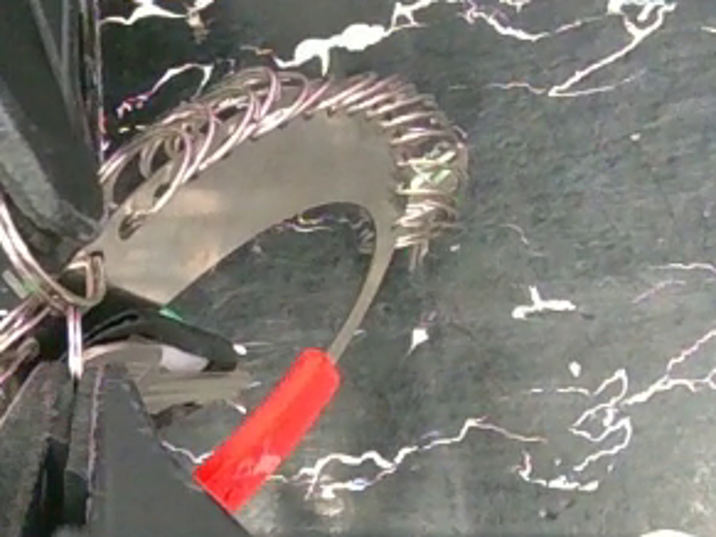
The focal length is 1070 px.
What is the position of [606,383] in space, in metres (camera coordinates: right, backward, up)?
(0.065, -0.307, -0.031)

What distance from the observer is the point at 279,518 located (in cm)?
31.4

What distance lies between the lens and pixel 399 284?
0.323 m

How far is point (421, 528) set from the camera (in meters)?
0.307

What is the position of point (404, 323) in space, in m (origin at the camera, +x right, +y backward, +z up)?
(0.012, -0.321, -0.016)

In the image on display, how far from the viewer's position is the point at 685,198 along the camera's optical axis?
0.315 m

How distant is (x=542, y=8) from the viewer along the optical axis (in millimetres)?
334

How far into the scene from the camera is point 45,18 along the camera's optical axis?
155 mm

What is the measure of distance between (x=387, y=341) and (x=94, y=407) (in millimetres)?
206

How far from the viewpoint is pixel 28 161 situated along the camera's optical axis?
134 mm

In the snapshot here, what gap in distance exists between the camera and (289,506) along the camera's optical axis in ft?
1.033

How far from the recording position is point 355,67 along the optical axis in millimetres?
341

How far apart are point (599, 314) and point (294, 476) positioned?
0.096m

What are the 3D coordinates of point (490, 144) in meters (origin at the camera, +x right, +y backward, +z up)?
(0.037, -0.328, 0.037)

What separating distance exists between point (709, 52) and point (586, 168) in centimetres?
4.6
